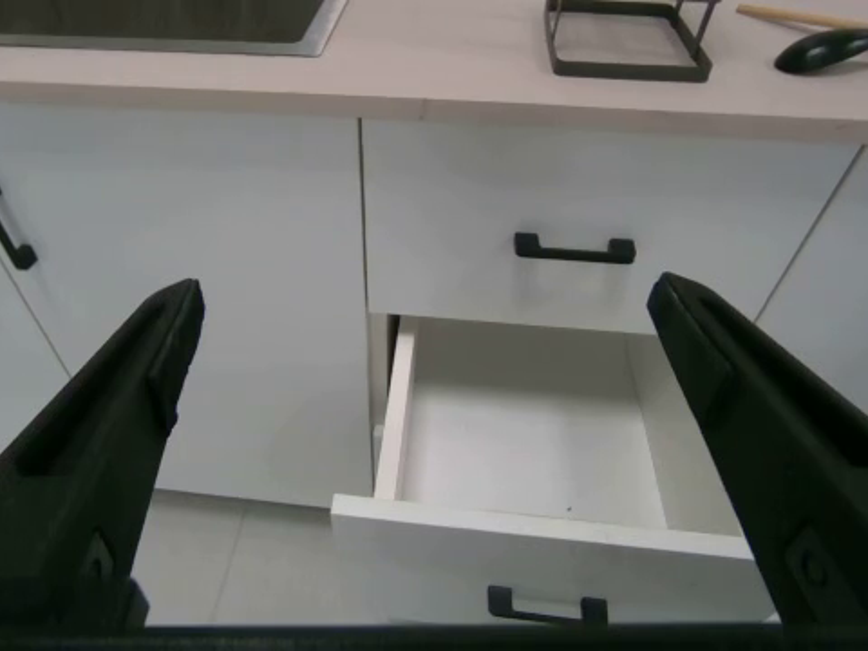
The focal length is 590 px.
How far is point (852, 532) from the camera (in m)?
0.07
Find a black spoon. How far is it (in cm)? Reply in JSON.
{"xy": [827, 47], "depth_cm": 45.5}
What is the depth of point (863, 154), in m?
0.44
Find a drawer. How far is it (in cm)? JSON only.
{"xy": [713, 199], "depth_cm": 48.5}
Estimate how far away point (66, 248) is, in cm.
60.0
